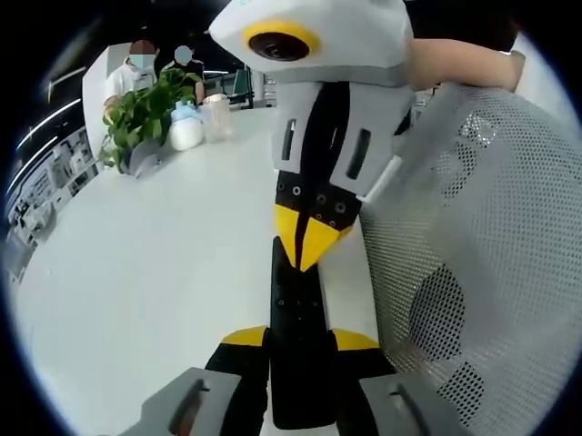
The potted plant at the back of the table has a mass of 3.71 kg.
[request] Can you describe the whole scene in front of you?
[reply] I'm looking across a white tabletop in a busy indoor space, with a long black object between my jaws and another gripper above it. A grey mesh item is on the right, and a leafy plant stands with some containers toward the back. Two people are in the background.
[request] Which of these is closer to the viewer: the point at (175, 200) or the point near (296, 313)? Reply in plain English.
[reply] When the point at (175, 200) and the point near (296, 313) are compared by distance to the camera, the closer is the point near (296, 313).
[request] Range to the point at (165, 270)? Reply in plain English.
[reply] In camera coordinates, the point at (165, 270) has a depth of 16.1 cm.
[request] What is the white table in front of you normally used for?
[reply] It is normally used as a flat surface for placing things or working on.
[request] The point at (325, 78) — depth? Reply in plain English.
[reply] The point at (325, 78) is at a depth of 7.4 cm.
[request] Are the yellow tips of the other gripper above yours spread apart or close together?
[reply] They are close together, nearly meeting at a point.
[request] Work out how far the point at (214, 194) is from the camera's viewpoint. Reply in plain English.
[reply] Measured from the camera, the point at (214, 194) is 26.3 cm away.
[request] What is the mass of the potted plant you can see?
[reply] 3.71 kg
